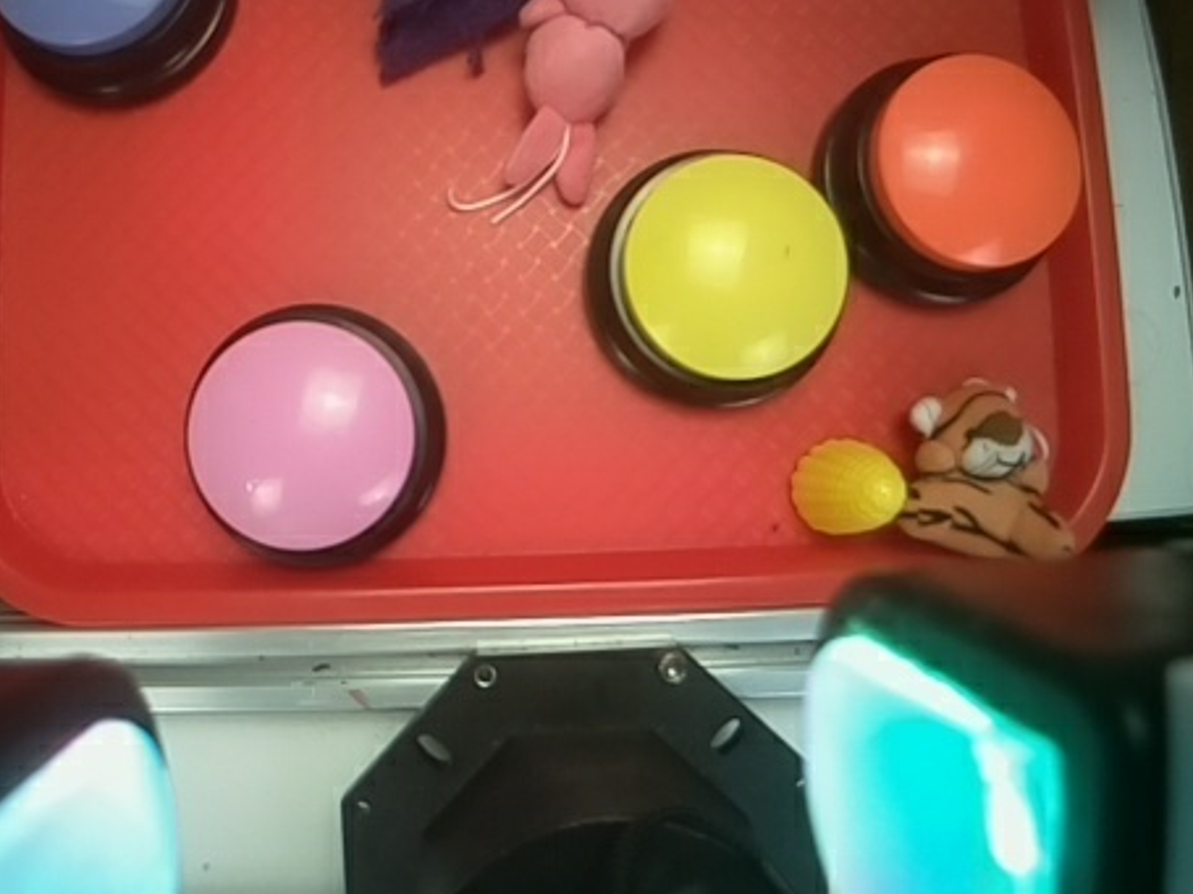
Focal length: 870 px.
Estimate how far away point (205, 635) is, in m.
0.281
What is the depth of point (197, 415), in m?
0.256
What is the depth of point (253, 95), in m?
0.293
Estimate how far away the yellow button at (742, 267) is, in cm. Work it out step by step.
True size: about 7.0 cm
Edge pixels: (620, 267), (848, 267)
Size in the image = 848 - 620 = 228 px
Depth = focal length * true size / size in the image = 870 * 7.0 / 228 = 26.7 cm
